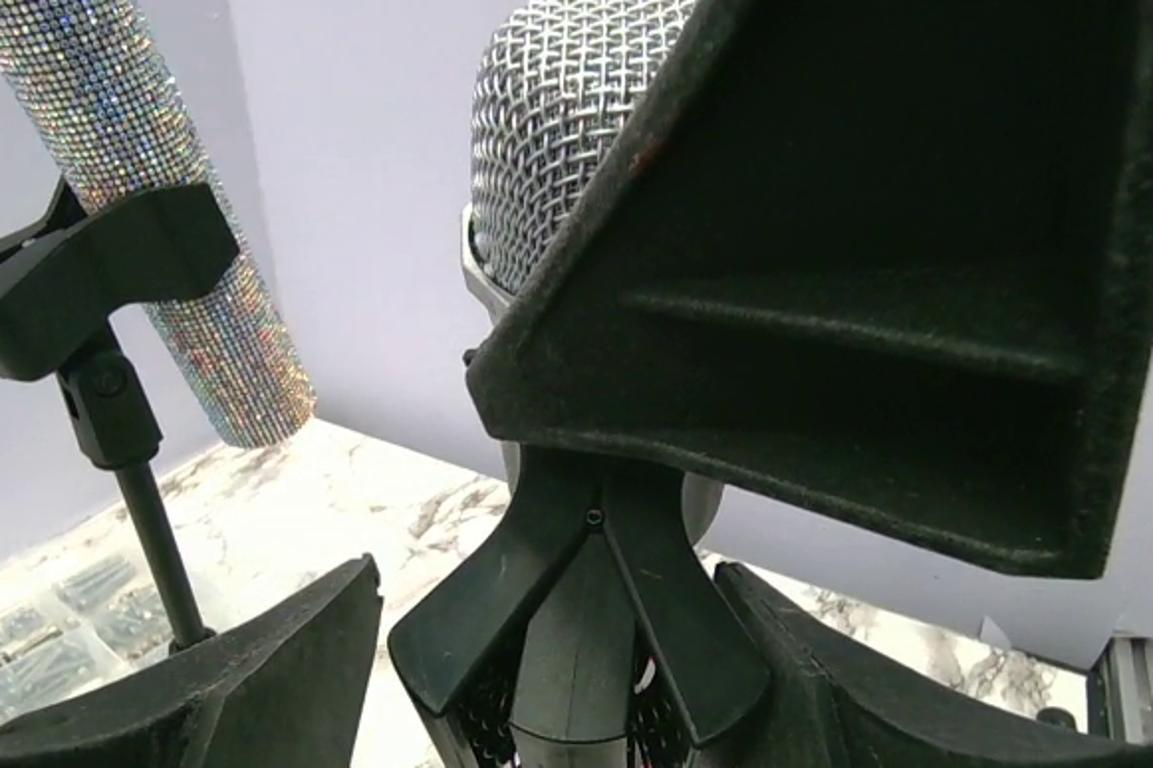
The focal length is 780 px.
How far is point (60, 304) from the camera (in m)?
0.220
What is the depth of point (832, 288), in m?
0.075
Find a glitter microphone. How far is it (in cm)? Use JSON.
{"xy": [80, 60], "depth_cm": 20.4}
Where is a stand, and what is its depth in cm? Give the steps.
Pixel: (578, 655)
Endpoints: (445, 762), (732, 618)
Size in the image = sqrt((732 - 445)^2 + (762 - 618)^2) = 321 px
Physical size: about 4.7 cm
Distance = focal length * physical size / size in the image = 780 * 4.7 / 321 = 11.4 cm
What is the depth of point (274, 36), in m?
0.604
